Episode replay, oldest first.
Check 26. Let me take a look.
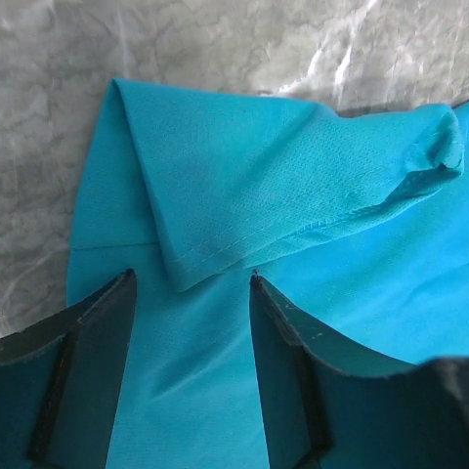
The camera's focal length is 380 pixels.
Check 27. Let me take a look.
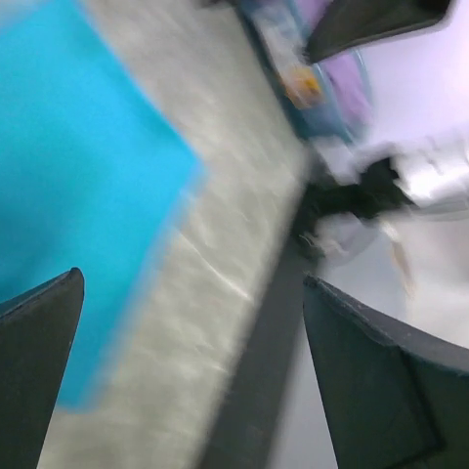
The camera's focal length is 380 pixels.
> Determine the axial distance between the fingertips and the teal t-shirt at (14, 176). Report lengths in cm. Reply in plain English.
Estimated 10.1 centimetres.
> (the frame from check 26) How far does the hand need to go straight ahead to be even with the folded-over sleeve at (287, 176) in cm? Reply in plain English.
Something like 3.4 centimetres.
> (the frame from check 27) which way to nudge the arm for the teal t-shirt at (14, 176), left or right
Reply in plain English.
Left, judging by the image.
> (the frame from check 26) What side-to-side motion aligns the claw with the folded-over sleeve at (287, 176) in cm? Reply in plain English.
3.7 centimetres right, more or less.
